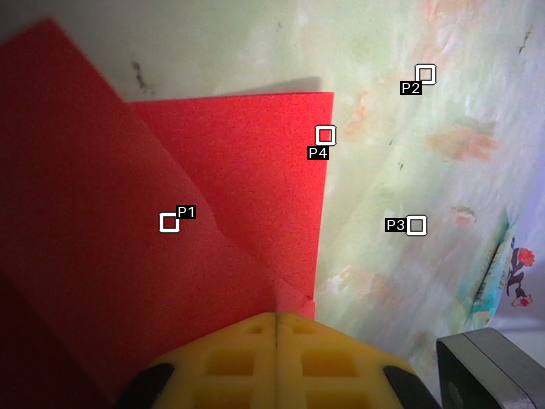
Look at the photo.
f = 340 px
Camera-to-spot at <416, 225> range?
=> 16.5 centimeters
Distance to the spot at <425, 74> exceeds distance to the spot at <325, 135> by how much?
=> 4.0 centimeters
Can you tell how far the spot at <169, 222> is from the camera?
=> 6.0 centimeters
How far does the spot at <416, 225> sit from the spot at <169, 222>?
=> 13.8 centimeters
